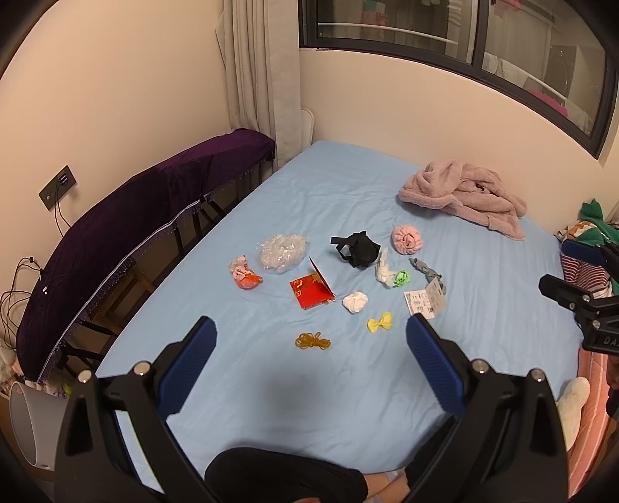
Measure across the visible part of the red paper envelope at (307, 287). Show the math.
True span ≈ 8.7 cm
Endpoints: (295, 295), (323, 278)
Apparent span = √((323 − 295)² + (295 − 278)²) = 33 px
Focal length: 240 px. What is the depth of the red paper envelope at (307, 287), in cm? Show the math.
Depth = focal length × true span / apparent span = 240 × 8.7 / 33 = 63.3 cm
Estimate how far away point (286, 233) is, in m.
0.725
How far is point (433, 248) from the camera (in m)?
0.674
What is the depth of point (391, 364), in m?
0.472
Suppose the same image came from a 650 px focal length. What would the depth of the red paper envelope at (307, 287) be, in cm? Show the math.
Depth = focal length × true span / apparent span = 650 × 8.7 / 33 = 171.4 cm
